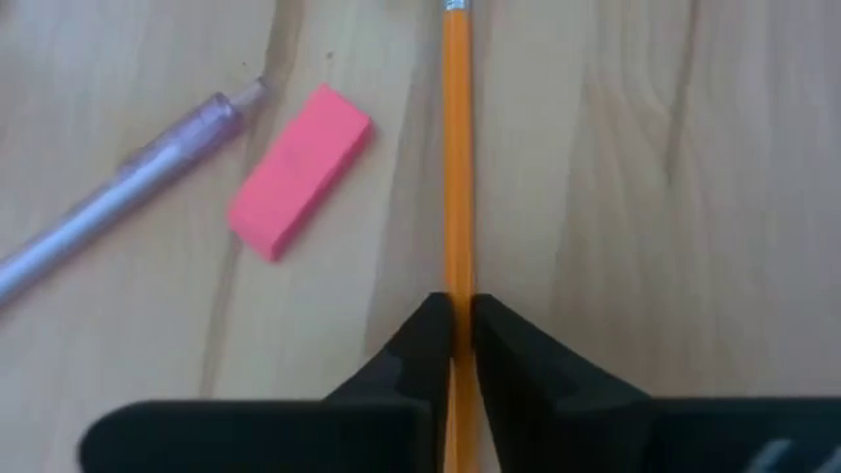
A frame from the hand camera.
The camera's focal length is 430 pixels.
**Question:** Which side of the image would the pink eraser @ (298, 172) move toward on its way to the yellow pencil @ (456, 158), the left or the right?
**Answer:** right

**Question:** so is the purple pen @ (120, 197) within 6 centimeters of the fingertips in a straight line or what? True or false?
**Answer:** false

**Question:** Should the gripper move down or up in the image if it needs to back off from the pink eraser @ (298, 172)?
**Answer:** down

